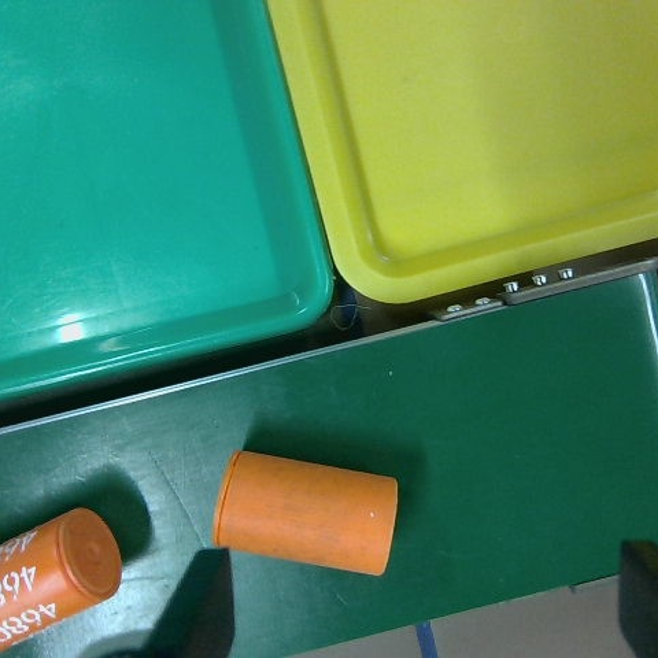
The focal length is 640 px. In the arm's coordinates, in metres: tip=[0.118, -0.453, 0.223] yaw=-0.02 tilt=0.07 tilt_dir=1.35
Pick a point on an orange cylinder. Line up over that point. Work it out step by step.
Orange cylinder: at (37, 579)
Spot straight below the gripper: (395, 431)
Error right in the image ≈ -0.165 m
Error up in the image ≈ -0.057 m
Image right, in the arm's axes = (cos(yaw), sin(yaw)) = (cos(-0.02), sin(-0.02)) = (1.000, -0.020)
Image up, in the arm's axes = (-sin(yaw), cos(yaw)) = (0.020, 1.000)
Move = error right × image right + error up × image up = -0.165 × (1.000, -0.020) + (-0.057) × (0.020, 1.000) = (-0.166, -0.054) m
Goal = tip + move = (0.118, -0.453) + (-0.166, -0.054) = (-0.048, -0.507) m
Distance to move = √((-0.166)² + (-0.054)²) = 0.175 m
Lined up before the move (within 0.02 m)? 0.175 ≥ 0.02, so no
